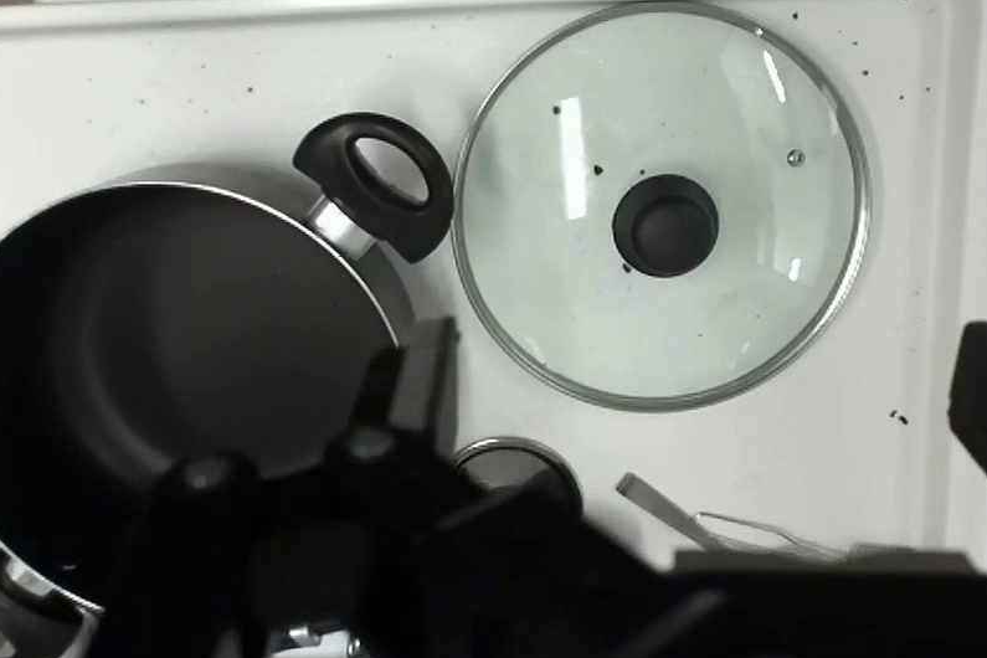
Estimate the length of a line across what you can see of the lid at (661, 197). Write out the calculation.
Actual size ≈ 24.9 cm
Edges: (661, 1), (661, 410)
Size in pixels = 410 - 1 = 409 px
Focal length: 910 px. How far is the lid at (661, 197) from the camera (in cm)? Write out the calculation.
Distance = focal length * actual size / size in pixels = 910 * 24.9 / 409 = 55.4 cm
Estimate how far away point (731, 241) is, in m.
0.555
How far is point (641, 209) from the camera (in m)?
0.518
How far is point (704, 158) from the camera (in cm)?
54.5
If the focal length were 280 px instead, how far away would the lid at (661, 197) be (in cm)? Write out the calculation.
Distance = focal length * actual size / size in pixels = 280 * 24.9 / 409 = 17.0 cm
